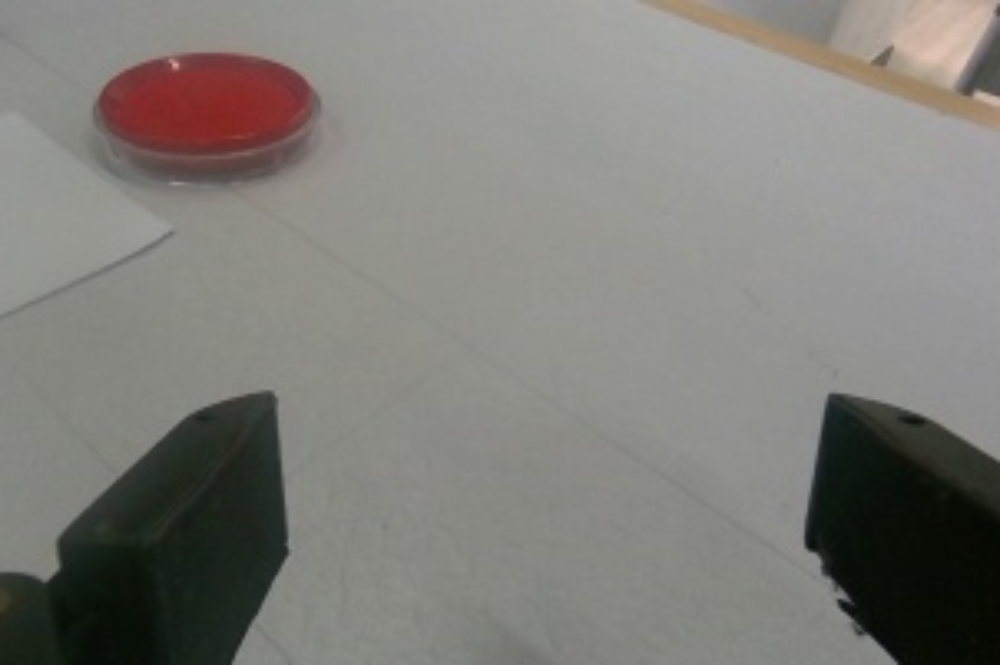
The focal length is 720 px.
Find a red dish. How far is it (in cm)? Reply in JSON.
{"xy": [206, 114], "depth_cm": 25.7}
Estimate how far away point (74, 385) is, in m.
0.182
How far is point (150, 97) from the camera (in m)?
0.261
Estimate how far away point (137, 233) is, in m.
0.225
